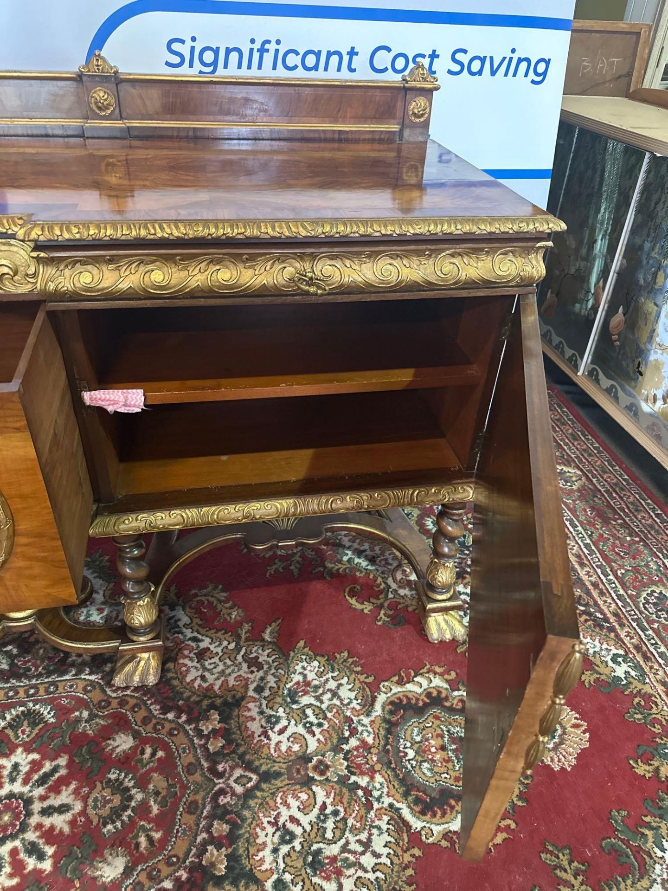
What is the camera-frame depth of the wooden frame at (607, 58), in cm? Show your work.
Edge pixels: (567, 58), (647, 58)
Real size across the line of sight ≈ 27.9 cm
Size in pixels = 647 − 567 = 80 px
Focal length ≈ 600 px
Depth = focal length × real size / size in pixels = 600 × 27.9 / 80 = 209.2 cm
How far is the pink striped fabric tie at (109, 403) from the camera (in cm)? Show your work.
Edge pixels: (82, 401), (144, 399)
Real size across the line of sight ≈ 8.6 cm
Size in pixels = √((144 − 82)² + (401 − 399)²) = 62 px
Depth = focal length × real size / size in pixels = 600 × 8.6 / 62 = 83.2 cm
